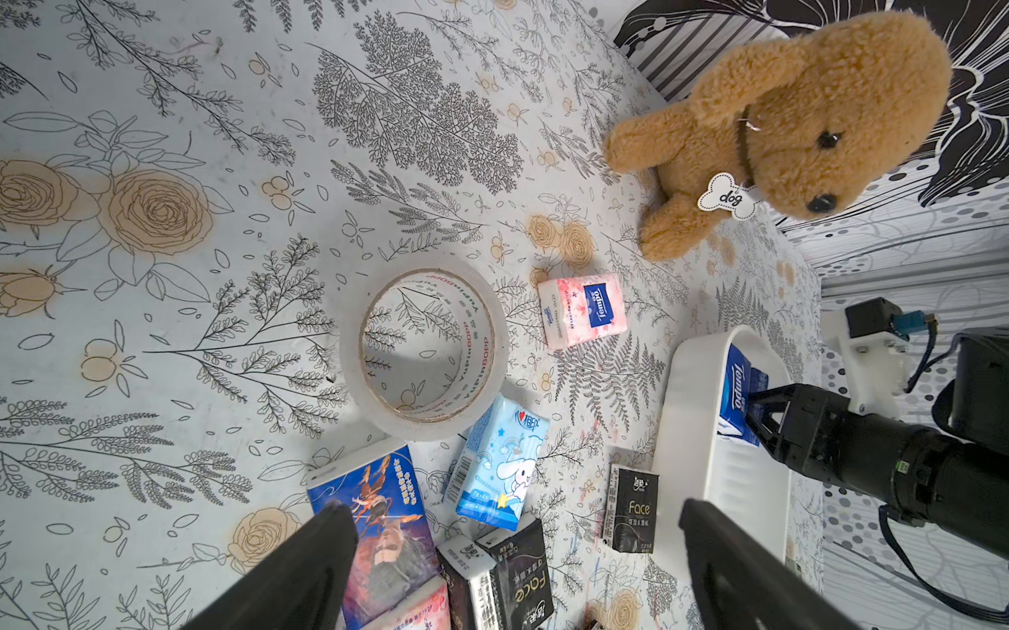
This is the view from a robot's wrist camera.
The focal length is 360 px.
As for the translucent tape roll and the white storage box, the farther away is the white storage box.
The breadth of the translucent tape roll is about 96mm.
